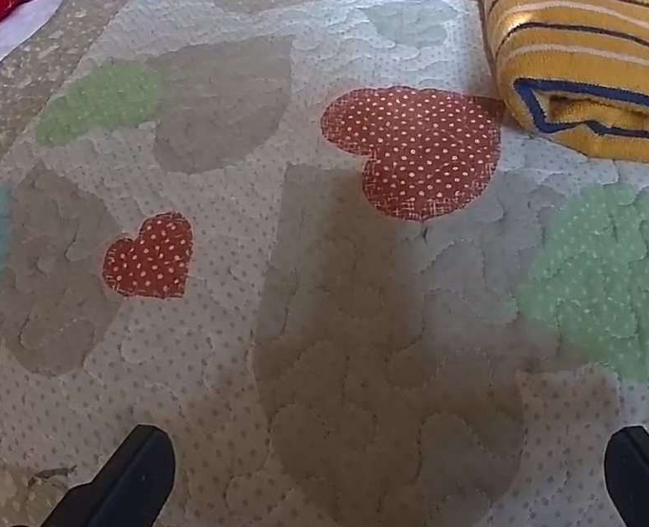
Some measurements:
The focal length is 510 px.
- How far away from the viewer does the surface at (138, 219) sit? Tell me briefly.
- The depth of the surface at (138, 219) is 0.209 m.
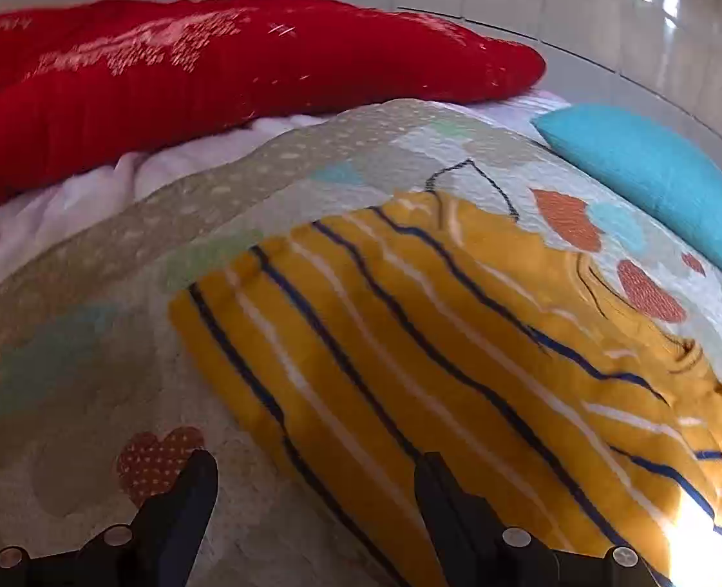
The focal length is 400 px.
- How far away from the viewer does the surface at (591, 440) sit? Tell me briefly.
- The depth of the surface at (591, 440) is 0.130 m.
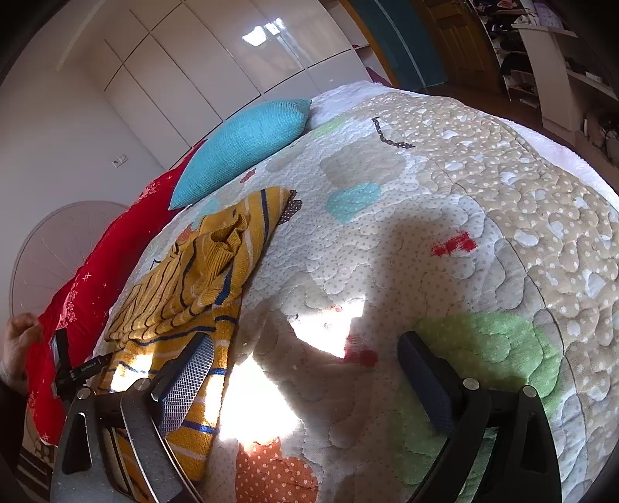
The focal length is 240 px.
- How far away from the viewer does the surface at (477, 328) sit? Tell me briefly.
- The depth of the surface at (477, 328) is 0.082 m.
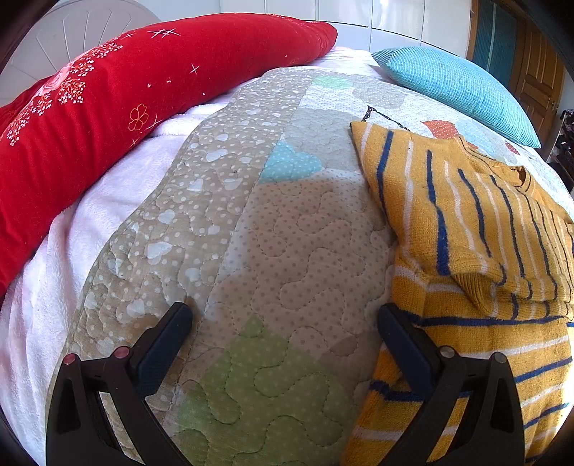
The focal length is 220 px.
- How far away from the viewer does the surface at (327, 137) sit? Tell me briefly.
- The depth of the surface at (327, 137) is 0.191 m.
